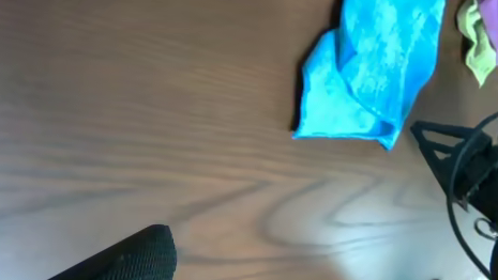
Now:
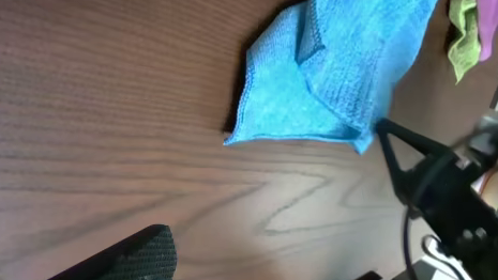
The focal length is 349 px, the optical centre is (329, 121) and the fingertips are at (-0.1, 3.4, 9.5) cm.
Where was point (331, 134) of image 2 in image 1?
[371, 133]
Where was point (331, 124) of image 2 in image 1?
[370, 125]
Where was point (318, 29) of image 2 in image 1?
[350, 44]
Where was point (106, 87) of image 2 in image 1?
[208, 98]
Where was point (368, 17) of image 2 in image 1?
[388, 36]
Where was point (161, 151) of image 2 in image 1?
[251, 147]
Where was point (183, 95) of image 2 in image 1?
[261, 104]
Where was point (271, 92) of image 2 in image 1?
[323, 96]
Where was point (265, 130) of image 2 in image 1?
[321, 129]
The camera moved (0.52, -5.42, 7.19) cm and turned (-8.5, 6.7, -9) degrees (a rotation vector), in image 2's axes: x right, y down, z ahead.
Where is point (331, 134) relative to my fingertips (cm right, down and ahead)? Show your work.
Match in image 1: (371, 133)
Lens distortion: small
Without the rotation = (371, 133) rotated by (8.5, -6.7, 9) degrees = (332, 85)
Disparity in y = 85 - 134 = -49 px
Pixels from centre = 85 - 121 = -36 px
Depth = (focal length * move down - pixels from centre * move ahead) / disparity = (349 * (-5.42) - (-36) * 7.19) / (-49) = (-1891.58 - (-258.84)) / (-49) = -1632.74 / (-49) = 33.3 cm
Right of the camera = (x - centre x) * depth / focal length = (331 - 329) * 33.3 / 349 = 0.2 cm
Down from the camera = (y - centre y) * depth / focal length = (134 - 121) * 33.3 / 349 = 1.2 cm
Offset = (right, down, depth) - fingertips = (0.2, 1.2, 33.3) - (-0.1, 3.4, 9.5) = (0.3, -2.2, 23.8) cm
Between the fingers? no
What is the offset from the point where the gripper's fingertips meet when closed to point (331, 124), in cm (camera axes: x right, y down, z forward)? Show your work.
Match in image 1: (370, 125)
Lens distortion: small
Without the rotation = (370, 125) rotated by (8.5, -6.7, 9) degrees = (332, 76)
Disparity in y = 76 - 124 = -48 px
Pixels from centre = 76 - 121 = -45 px
Depth = (focal length * move down - pixels from centre * move ahead) / disparity = (349 * (-5.42) - (-45) * 7.19) / (-48) = (-1891.58 - (-323.55)) / (-48) = -1568.03 / (-48) = 32.7 cm
Right of the camera = (x - centre x) * depth / focal length = (331 - 329) * 32.7 / 349 = 0.2 cm
Down from the camera = (y - centre y) * depth / focal length = (124 - 121) * 32.7 / 349 = 0.3 cm
Offset = (right, down, depth) - fingertips = (0.2, 0.3, 32.7) - (-0.1, 3.4, 9.5) = (0.3, -3.1, 23.2) cm
Between the fingers? no
